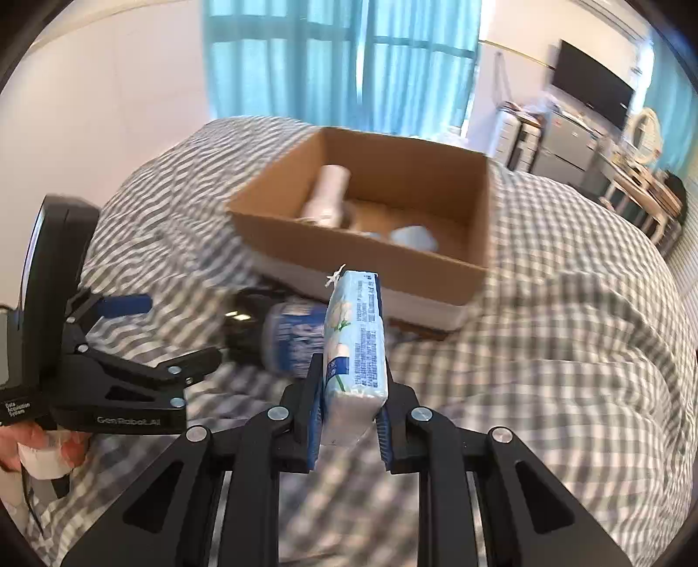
Distance of the spot at <375, 394> relative to the spot at <511, 245>?
[A] 0.427 metres
[B] 0.205 metres
[C] 0.296 metres
[D] 0.616 metres
C
Compare the spot at <511, 245> with the spot at <332, 300>: which one is closer to the camera?
[A] the spot at <332, 300>
[B] the spot at <511, 245>
A
Compare the spot at <375, 394> with the spot at <213, 227>: which one is closer to the camera?
[A] the spot at <213, 227>
[B] the spot at <375, 394>
B
How far is the spot at <476, 184> from the spot at <155, 397>?
[A] 0.627 metres
[B] 0.357 metres
B
In terms of distance to the camera, which is greater: the spot at <365, 121> or the spot at <476, 184>?
[A] the spot at <476, 184>
[B] the spot at <365, 121>
B
The spot at <155, 397> is how far from the camera?
[A] 0.061 metres
[B] 0.100 metres
B
I need the actual distance from the spot at <213, 227> to the spot at <332, 300>, not the on-screen one.
[A] 0.279 metres
[B] 0.475 metres
A
